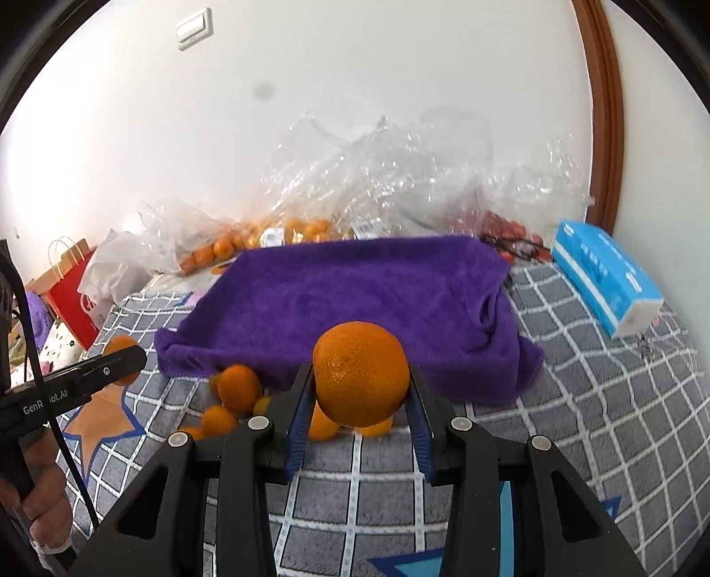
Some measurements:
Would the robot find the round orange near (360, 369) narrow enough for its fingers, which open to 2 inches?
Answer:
yep
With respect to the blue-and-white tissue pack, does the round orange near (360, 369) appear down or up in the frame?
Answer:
down
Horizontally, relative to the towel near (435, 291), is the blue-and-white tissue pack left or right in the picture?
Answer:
right
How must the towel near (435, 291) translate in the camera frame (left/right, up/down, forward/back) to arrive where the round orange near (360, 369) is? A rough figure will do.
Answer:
3 inches left, 1 inch down, 8 inches back
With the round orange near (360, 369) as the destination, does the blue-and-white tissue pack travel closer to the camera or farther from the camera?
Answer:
closer
